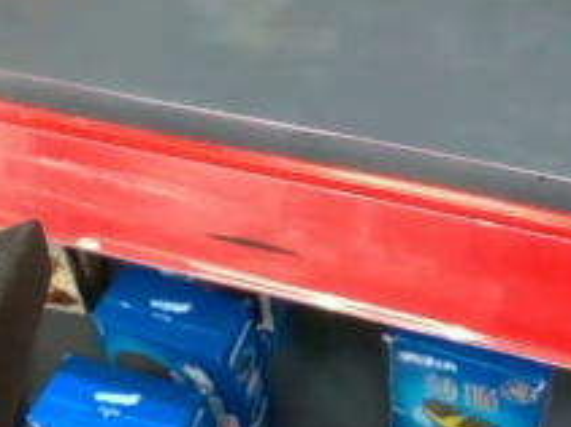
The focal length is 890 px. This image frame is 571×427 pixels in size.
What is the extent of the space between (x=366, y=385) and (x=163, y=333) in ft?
0.575

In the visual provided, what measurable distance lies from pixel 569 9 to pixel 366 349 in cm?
41.2

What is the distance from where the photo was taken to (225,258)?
0.280m

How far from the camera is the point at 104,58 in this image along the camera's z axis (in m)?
0.296

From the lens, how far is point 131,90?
28.6cm

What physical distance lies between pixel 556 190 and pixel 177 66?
4.99 inches

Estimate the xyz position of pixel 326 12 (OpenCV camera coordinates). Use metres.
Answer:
(0.015, -0.068, 0.303)

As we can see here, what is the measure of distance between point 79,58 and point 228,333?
0.915 feet

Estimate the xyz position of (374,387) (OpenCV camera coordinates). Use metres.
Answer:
(0.067, 0.130, 0.643)

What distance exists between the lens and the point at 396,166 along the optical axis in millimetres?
257

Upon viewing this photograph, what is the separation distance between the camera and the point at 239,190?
0.266 metres

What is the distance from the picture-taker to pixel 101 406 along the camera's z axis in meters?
0.527

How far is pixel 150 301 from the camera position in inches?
21.87

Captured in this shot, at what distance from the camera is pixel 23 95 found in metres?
0.290

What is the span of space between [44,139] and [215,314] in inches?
11.21

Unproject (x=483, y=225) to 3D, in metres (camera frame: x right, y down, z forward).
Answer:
(0.055, 0.004, 0.243)

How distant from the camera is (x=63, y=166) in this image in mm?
286
